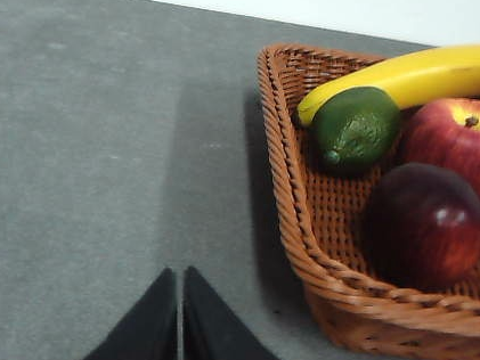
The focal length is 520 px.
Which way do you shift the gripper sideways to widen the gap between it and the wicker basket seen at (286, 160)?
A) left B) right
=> A) left
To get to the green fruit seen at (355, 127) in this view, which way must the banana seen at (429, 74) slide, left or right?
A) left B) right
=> A) left
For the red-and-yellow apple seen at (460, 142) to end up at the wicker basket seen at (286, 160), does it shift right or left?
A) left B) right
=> A) left
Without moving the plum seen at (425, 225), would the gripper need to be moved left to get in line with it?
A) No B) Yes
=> A) No
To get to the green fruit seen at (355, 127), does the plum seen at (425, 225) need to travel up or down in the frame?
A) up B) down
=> A) up
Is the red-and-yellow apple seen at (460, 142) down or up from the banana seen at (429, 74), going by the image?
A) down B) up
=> A) down
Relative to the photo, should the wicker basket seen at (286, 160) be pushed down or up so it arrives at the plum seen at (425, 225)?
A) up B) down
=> B) down
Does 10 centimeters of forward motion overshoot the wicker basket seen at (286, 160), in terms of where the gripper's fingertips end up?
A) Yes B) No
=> B) No
